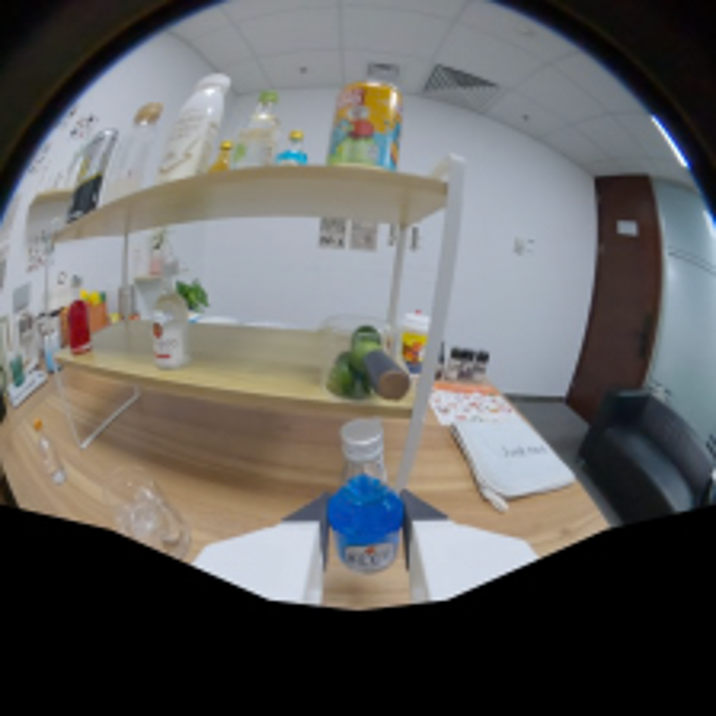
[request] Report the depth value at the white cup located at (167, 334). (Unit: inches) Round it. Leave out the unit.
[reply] 8
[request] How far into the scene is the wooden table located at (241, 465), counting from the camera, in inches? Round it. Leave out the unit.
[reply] 13
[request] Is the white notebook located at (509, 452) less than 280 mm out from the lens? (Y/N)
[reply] N
